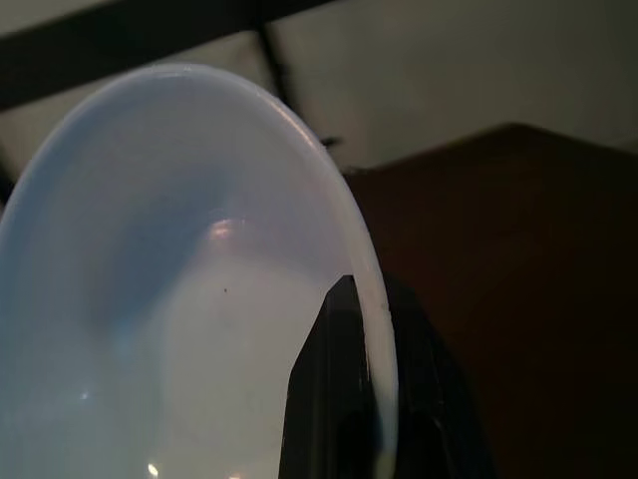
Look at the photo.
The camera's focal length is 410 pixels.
Input: how far away is the spot at pixel <229, 204> from the camera in this shot
a. 5.2 in b. 9.2 in
Output: a.
Input: Camera-to-spot at pixel <140, 446> range?
a. 5.2 in b. 2.4 in
Output: a.
Input: Check: the spot at pixel <350, 229> nearer than 8 in to camera?
a. Yes b. No
Output: a.
Input: Judge whether the spot at pixel <247, 346> lies more than 10 in away from the camera.
a. Yes b. No
Output: b.
Input: Estimate how far from the lens the spot at pixel <286, 338> is.
a. 22.4 in b. 4.7 in c. 10.2 in
Output: b.
